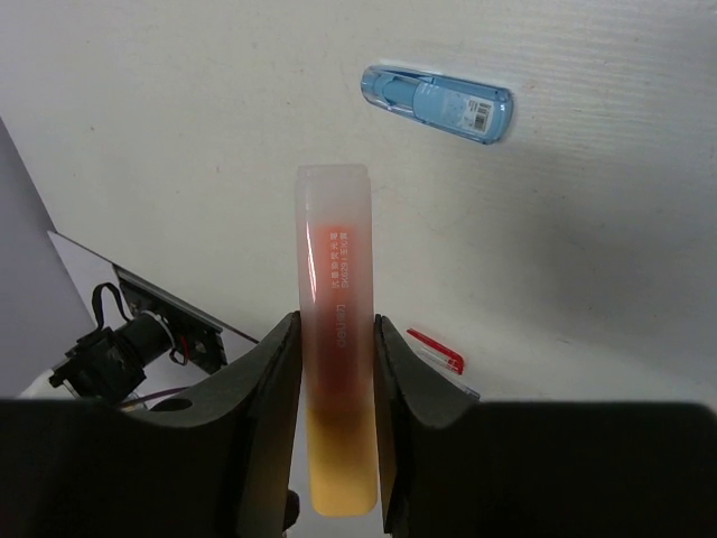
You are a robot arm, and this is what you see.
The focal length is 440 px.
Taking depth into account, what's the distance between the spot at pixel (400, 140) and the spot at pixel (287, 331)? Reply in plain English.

Just about 6.9 inches.

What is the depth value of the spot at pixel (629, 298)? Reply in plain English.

That's 9.1 inches.

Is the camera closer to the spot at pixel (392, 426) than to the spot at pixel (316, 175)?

Yes.

